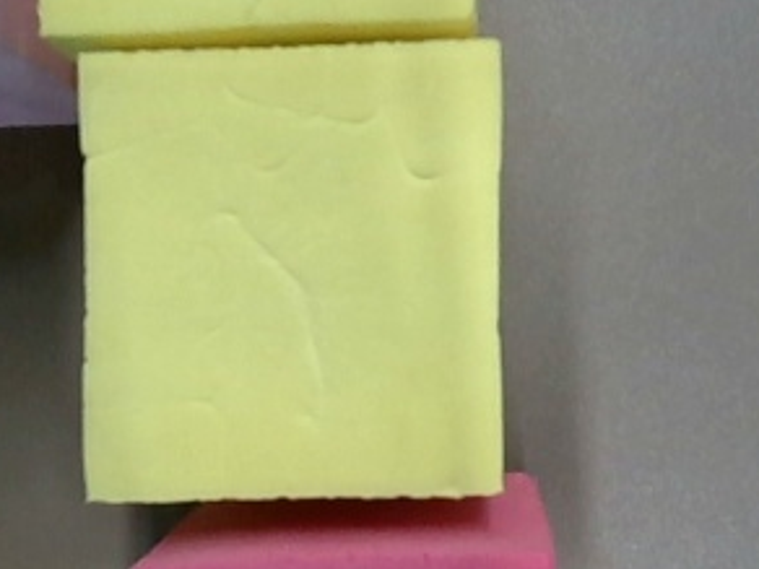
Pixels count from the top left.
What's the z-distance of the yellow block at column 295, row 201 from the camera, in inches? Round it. 6 inches
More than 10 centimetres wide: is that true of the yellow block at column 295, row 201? no
